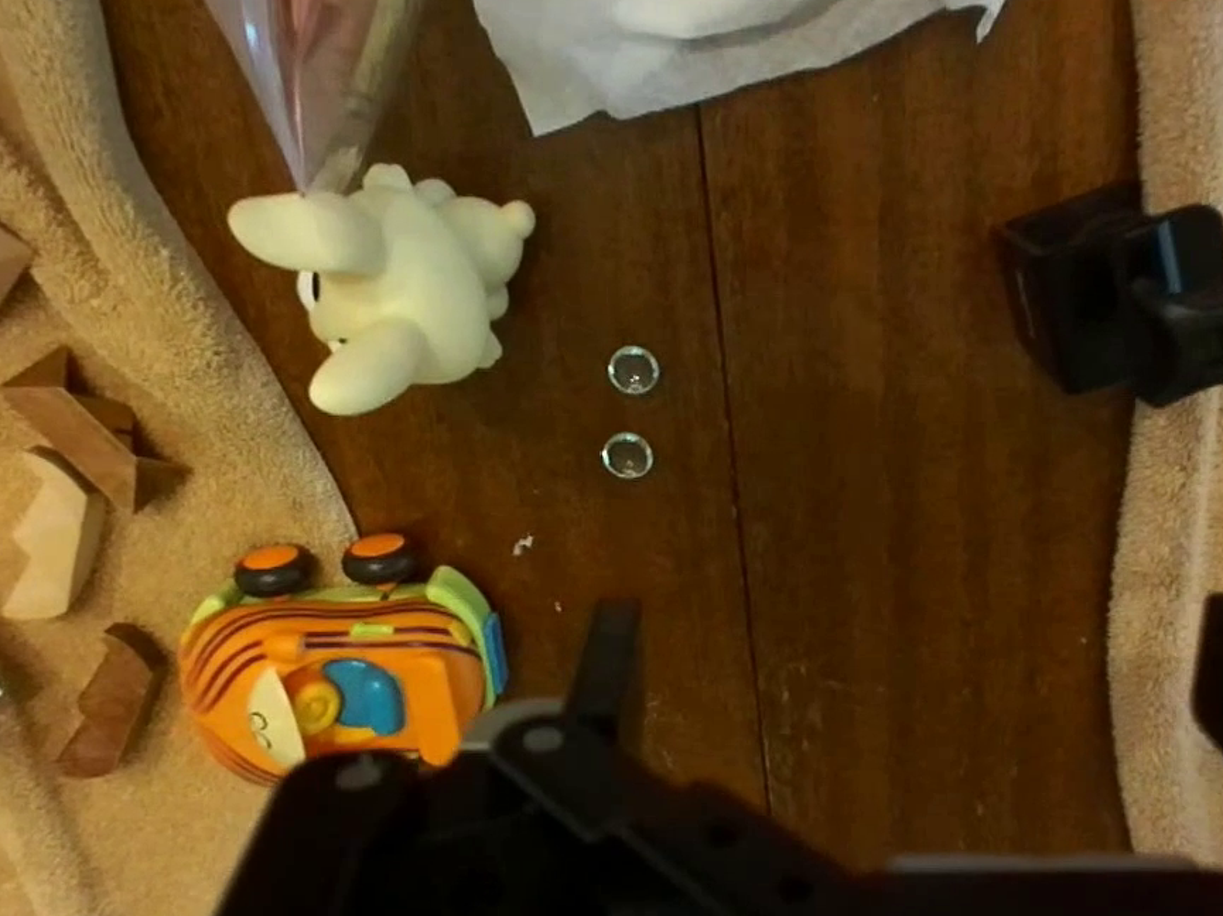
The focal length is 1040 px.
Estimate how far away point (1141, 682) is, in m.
0.426
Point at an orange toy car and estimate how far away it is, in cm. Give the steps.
Location: (337, 669)
Edge pixels: (178, 674), (501, 639)
Apparent span = √((501 - 178)² + (674 - 639)²) = 325 px
Physical span ≈ 11.8 cm
Depth = focal length · physical span / apparent span = 1040 · 11.8 / 325 = 37.8 cm
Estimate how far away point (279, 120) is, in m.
0.251
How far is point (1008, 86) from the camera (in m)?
0.350
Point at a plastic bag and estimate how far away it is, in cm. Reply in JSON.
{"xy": [324, 86], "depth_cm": 26.2}
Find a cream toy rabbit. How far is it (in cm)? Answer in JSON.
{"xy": [400, 252], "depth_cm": 29.1}
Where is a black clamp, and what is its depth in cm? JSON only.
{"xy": [1141, 306], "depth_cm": 30.4}
